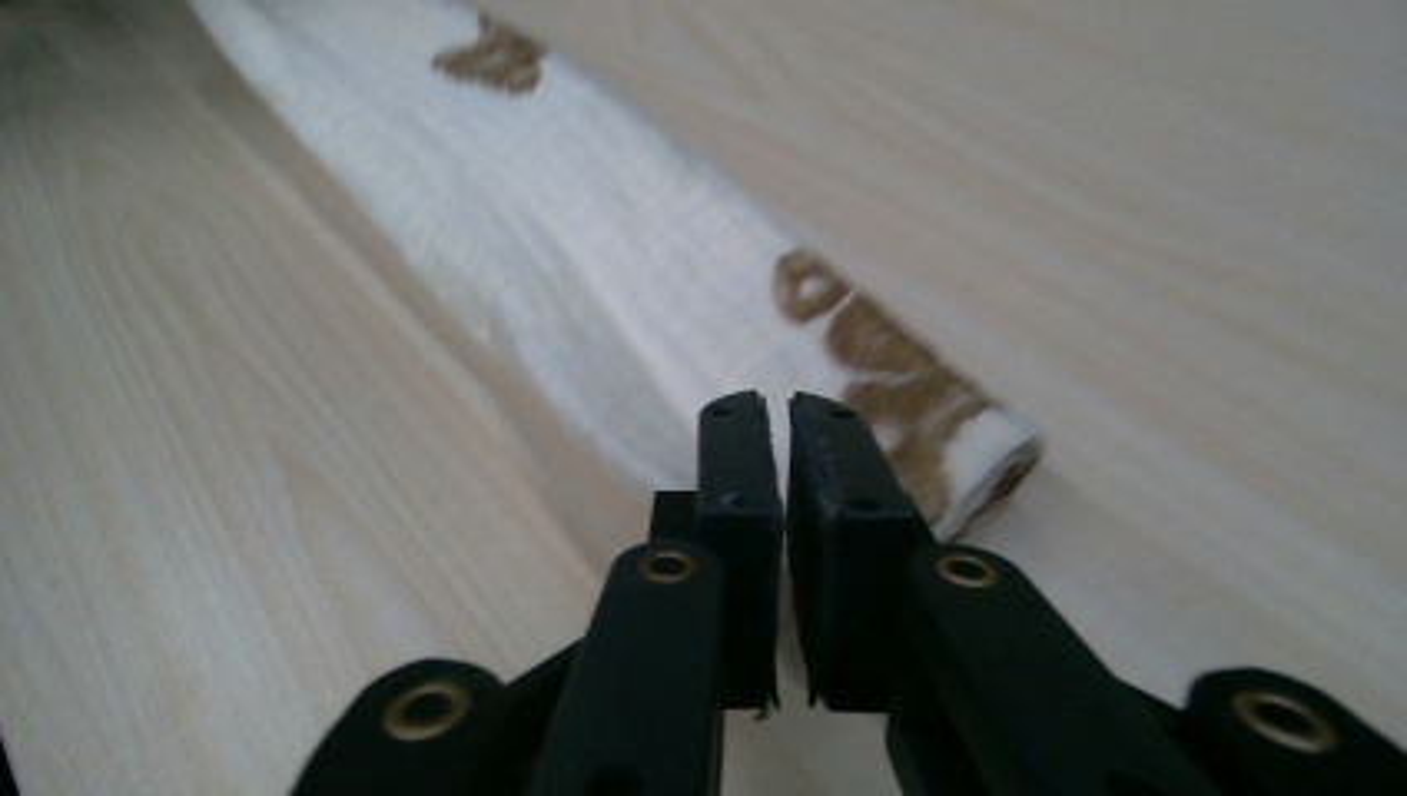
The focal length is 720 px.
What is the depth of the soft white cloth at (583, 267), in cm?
18.7
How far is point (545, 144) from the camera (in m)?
0.197
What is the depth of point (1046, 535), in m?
0.145
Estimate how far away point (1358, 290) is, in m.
0.171
